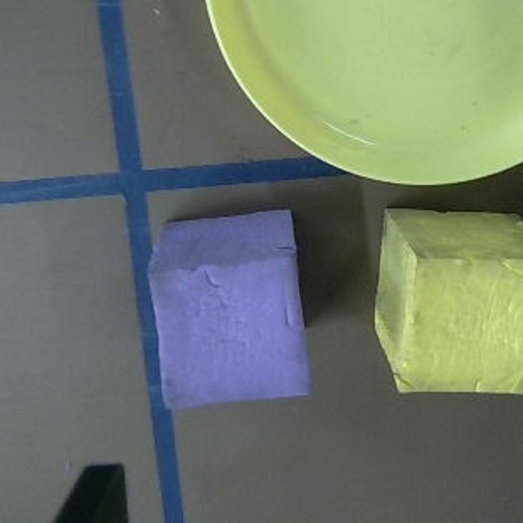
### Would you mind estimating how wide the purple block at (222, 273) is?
Roughly 5.4 cm

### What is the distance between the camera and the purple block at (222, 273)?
Roughly 29.3 cm

